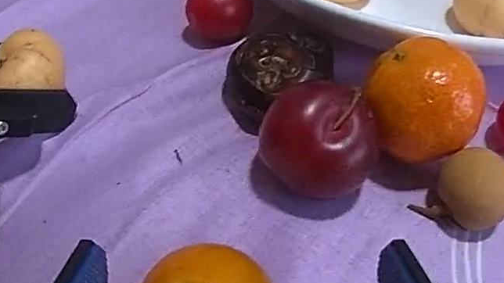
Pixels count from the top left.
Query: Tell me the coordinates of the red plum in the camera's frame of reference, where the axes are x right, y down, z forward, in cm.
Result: 2.3, 0.4, 14.8
